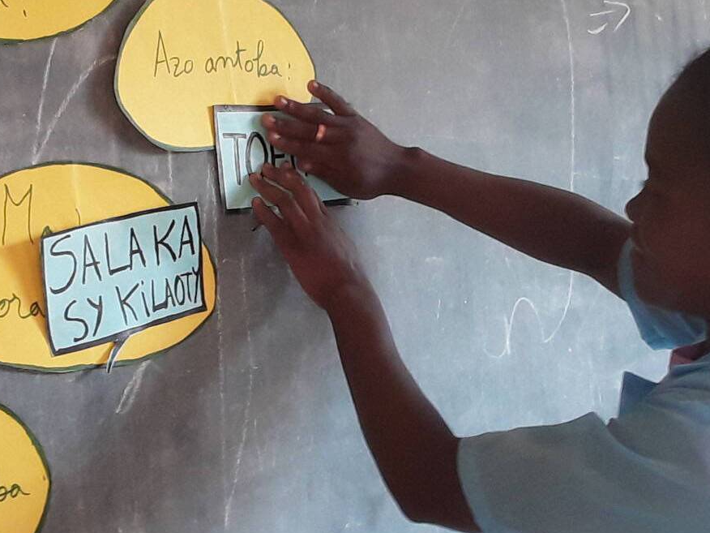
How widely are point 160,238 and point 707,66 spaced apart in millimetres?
464

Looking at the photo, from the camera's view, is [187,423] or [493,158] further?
[493,158]

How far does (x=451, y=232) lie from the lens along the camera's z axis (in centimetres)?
106

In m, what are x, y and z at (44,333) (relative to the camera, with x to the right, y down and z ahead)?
(-0.25, 0.05, 0.76)

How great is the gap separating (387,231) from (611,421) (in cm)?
35

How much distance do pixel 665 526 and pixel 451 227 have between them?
45 cm

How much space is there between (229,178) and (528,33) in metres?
0.45

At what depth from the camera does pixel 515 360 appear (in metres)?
1.13

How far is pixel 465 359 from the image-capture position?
108 centimetres

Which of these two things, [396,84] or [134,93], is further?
[396,84]

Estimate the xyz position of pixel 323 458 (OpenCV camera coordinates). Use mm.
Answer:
(-32, 191, 958)

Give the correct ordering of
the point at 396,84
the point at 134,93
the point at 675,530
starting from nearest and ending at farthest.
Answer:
the point at 675,530
the point at 134,93
the point at 396,84

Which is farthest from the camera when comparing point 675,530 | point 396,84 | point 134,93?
point 396,84

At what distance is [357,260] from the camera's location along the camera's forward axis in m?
0.89

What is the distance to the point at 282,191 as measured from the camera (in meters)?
0.90

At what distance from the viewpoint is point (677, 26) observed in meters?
1.31

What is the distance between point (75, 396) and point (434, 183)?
41 centimetres

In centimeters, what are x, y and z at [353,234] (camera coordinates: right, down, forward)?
(0, -3, 97)

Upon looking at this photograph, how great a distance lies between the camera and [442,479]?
728 mm

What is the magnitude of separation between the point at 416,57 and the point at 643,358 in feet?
1.71

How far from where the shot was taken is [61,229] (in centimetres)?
77

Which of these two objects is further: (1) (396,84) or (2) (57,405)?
(1) (396,84)

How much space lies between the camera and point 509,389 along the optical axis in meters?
1.13
